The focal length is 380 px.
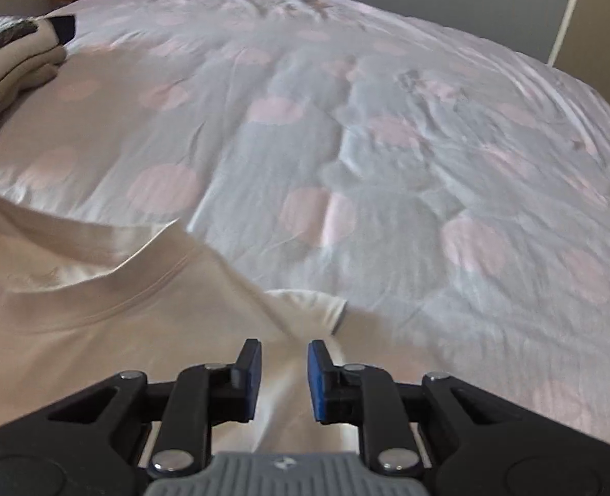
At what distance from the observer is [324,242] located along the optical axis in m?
0.327

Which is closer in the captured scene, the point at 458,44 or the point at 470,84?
the point at 470,84

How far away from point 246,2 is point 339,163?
27.25 inches

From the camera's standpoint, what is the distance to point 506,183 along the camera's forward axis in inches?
16.33

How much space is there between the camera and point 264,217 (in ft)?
1.109

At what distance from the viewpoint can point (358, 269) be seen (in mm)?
312

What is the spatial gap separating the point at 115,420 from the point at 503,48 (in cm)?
116.8

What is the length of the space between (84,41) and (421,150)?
0.676 meters

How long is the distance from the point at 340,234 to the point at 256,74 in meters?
0.323

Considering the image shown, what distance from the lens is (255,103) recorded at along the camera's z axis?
46.4cm

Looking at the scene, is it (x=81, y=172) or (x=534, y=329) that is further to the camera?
(x=81, y=172)

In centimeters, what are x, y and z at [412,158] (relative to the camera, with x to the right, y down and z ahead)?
(12.3, -10.2, 41.9)

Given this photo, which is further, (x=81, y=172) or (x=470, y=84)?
(x=470, y=84)

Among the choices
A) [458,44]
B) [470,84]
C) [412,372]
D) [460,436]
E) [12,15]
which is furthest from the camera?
[12,15]

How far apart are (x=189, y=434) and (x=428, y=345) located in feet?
0.793

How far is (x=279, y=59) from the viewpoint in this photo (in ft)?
1.857

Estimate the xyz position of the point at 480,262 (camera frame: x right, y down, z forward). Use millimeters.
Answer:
(164, 12, 330)

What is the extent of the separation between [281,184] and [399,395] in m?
0.304

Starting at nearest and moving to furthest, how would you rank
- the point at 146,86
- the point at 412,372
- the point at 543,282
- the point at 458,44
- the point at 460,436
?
the point at 460,436 < the point at 412,372 < the point at 543,282 < the point at 146,86 < the point at 458,44

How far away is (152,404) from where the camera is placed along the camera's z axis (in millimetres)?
79

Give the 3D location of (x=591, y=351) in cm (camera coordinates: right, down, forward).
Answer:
(27.1, 9.4, 27.7)

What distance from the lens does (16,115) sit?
415 millimetres

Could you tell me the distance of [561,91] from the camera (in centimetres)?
71.6
